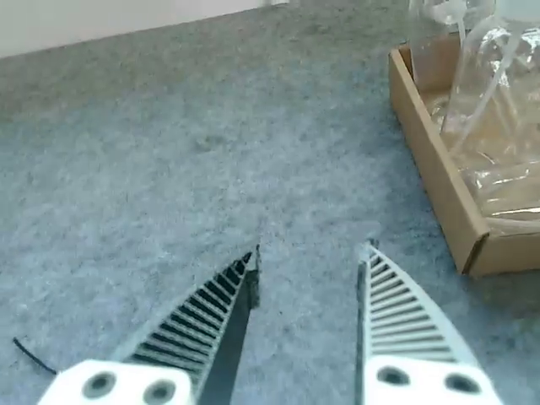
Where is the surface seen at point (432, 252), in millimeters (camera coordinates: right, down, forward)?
(89, 28, 209)

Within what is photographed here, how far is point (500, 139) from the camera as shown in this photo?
9.62 inches

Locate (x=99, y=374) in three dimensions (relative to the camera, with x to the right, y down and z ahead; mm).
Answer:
(-34, 34, 76)

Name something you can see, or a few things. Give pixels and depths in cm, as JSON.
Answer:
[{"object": "bare grey carpet", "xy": [170, 152], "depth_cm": 30.0}, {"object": "shallow brown cardboard box", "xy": [440, 197], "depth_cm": 20.6}]

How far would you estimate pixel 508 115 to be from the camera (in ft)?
0.84

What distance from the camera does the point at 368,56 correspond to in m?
0.33

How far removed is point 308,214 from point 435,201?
0.07 metres

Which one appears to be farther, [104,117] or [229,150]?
[104,117]

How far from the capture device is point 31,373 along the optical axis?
211 mm

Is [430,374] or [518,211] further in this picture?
[518,211]

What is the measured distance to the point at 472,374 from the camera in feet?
0.24

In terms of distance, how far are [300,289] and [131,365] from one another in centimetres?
14.1

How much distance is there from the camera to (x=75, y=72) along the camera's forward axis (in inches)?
15.96

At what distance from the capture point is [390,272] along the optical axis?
110 mm

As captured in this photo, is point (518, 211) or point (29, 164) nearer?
point (518, 211)

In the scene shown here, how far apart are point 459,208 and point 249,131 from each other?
6.59 inches

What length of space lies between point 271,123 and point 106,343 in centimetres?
18.8

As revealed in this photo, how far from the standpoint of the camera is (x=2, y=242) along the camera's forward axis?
0.28 meters
